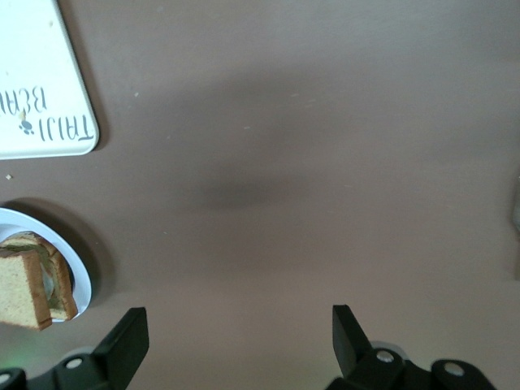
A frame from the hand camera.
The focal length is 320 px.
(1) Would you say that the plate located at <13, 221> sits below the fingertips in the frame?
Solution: No.
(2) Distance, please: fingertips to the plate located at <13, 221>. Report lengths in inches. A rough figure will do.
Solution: 17 inches.
